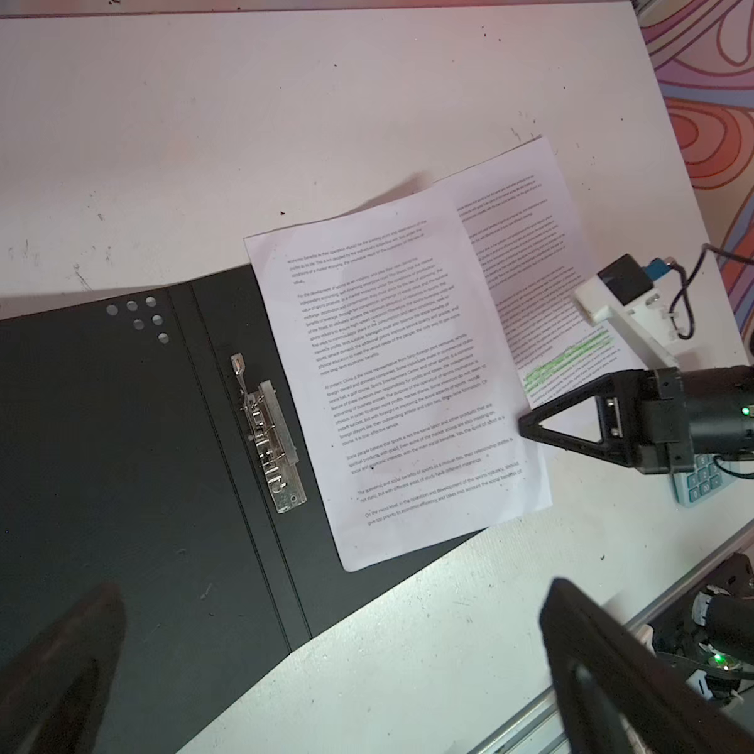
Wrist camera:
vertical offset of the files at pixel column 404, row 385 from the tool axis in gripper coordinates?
11.2 cm down
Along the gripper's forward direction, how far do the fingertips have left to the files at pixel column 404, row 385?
Approx. 30.6 cm
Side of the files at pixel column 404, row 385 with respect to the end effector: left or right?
Right
